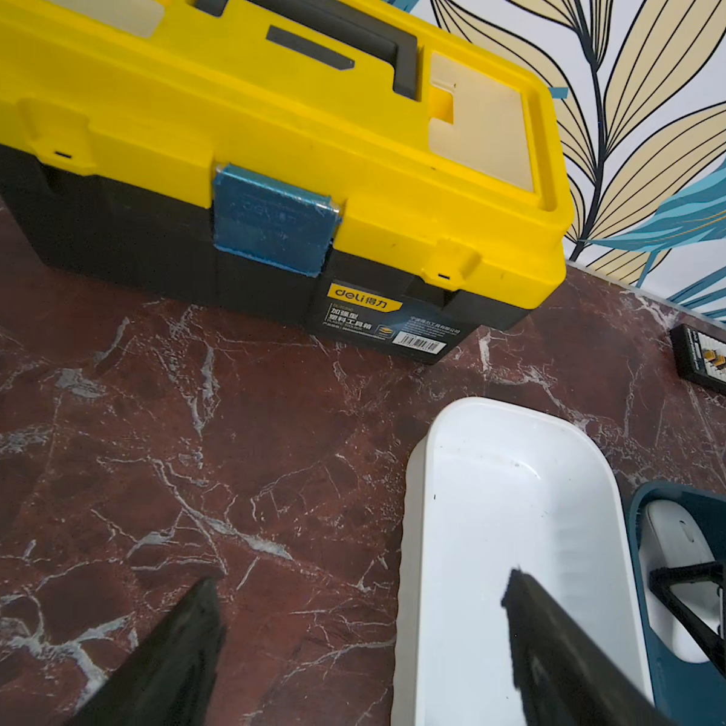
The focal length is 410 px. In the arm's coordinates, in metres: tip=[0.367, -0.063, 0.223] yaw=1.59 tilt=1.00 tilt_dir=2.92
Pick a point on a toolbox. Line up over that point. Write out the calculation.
Toolbox: pixel (224, 126)
Spot straight below the gripper: (249, 592)
Error right in the image ≈ -0.057 m
Error up in the image ≈ 0.181 m
Image right, in the arm's axes = (cos(yaw), sin(yaw)) = (cos(1.59), sin(1.59)) = (-0.019, 1.000)
Image up, in the arm's axes = (-sin(yaw), cos(yaw)) = (-1.000, -0.019)
Move = error right × image right + error up × image up = -0.057 × (-0.019, 1.000) + 0.181 × (-1.000, -0.019) = (-0.180, -0.060) m
Goal = tip + move = (0.367, -0.063) + (-0.180, -0.060) = (0.187, -0.123) m
Distance to move = √((-0.180)² + (-0.060)²) = 0.190 m
Lined up to begin with (within 0.02 m)? 0.190 ≥ 0.02, so no
